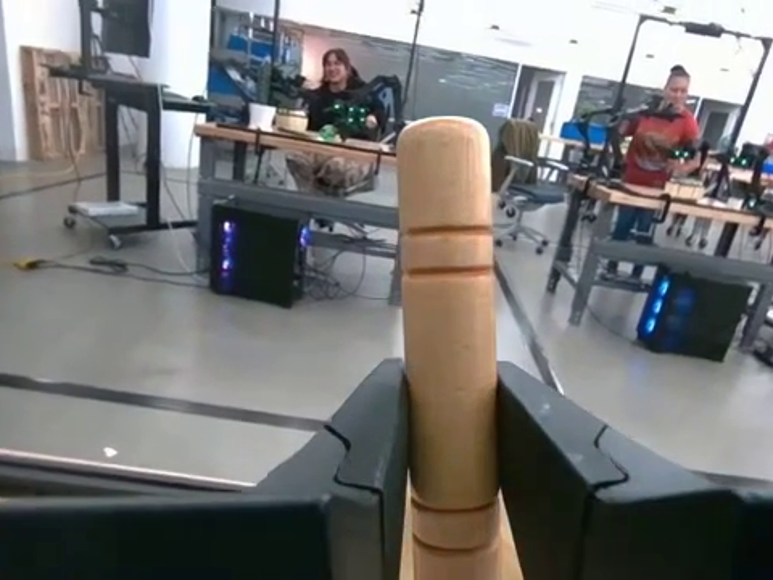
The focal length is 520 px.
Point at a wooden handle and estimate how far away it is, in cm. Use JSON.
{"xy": [445, 144], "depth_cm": 9.0}
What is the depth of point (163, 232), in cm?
359.6
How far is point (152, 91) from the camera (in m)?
3.012
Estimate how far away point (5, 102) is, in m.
4.414
